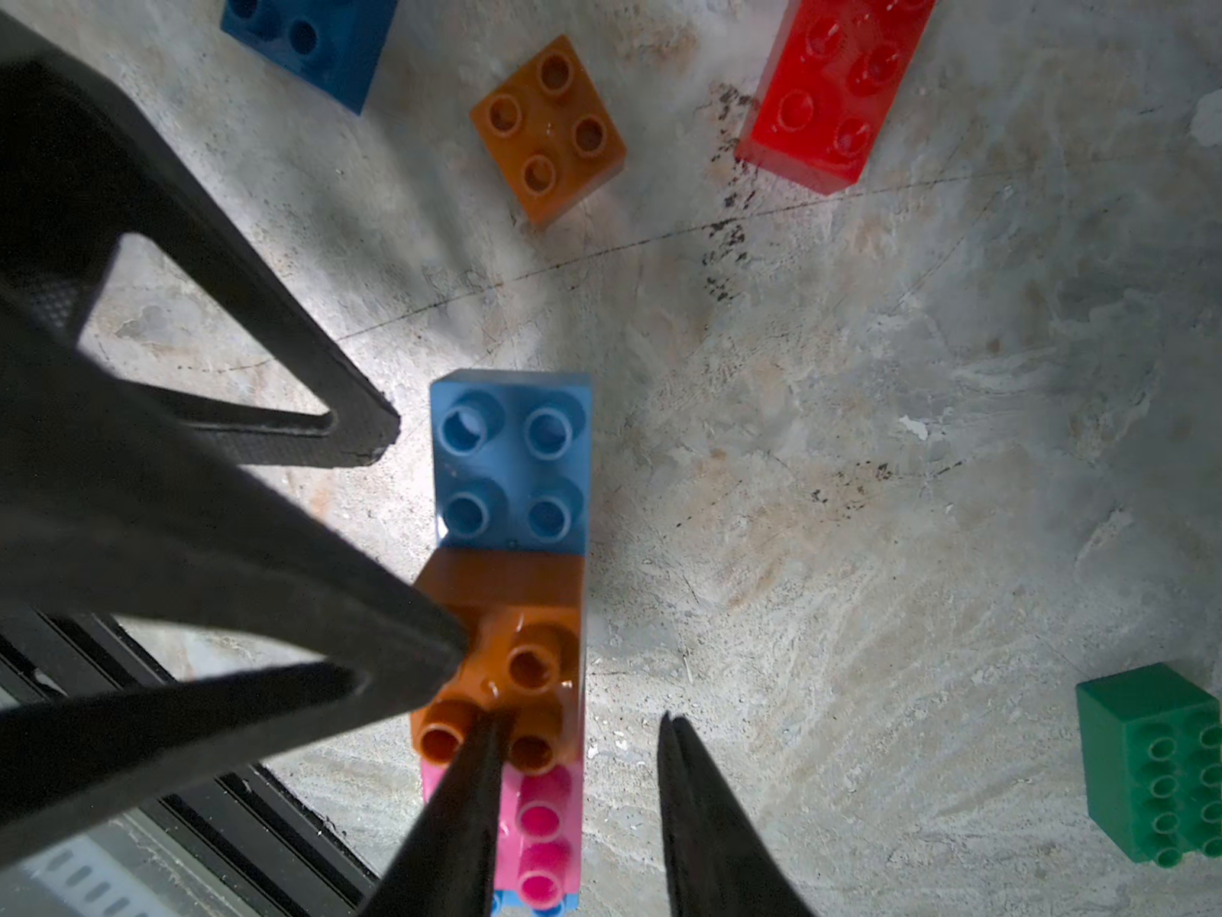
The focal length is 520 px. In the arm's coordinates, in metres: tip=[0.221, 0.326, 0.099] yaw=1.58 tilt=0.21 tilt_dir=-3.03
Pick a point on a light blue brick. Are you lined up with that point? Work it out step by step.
Light blue brick: at (510, 460)
Spot straight below the gripper: (567, 748)
Offset right in the picture ≈ -0.012 m
Offset up in the picture ≈ 0.046 m
Picture right, in the arm's axes = (cos(yaw), sin(yaw)) = (cos(1.58), sin(1.58)) = (-0.009, 1.000)
Picture up, in the arm's axes = (-sin(yaw), cos(yaw)) = (-1.000, -0.009)
Move = offset right × picture right + offset up × picture up = -0.012 × (-0.009, 1.000) + 0.046 × (-1.000, -0.009) = (-0.046, -0.012) m
Target = tip + move = (0.221, 0.326) + (-0.046, -0.012) = (0.175, 0.314) m
Length of the move = √((-0.046)² + (-0.012)²) = 0.048 m
Lined up (within 0.02 m)? 0.048 ≥ 0.02, so no
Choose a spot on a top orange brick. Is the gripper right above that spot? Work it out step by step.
Top orange brick: at (521, 626)
Spot straight below the gripper: (567, 748)
Offset right in the picture ≈ -0.008 m
Offset up in the picture ≈ 0.024 m
Picture right, in the arm's axes = (cos(yaw), sin(yaw)) = (cos(1.58), sin(1.58)) = (-0.009, 1.000)
Picture up, in the arm's axes = (-sin(yaw), cos(yaw)) = (-1.000, -0.009)
Move = offset right × picture right + offset up × picture up = -0.008 × (-0.009, 1.000) + 0.024 × (-1.000, -0.009) = (-0.024, -0.008) m
Target = tip + move = (0.221, 0.326) + (-0.024, -0.008) = (0.197, 0.318) m
Length of the move = √((-0.024)² + (-0.008)²) = 0.025 m
Lined up (within 0.02 m)? 0.025 ≥ 0.02, so no
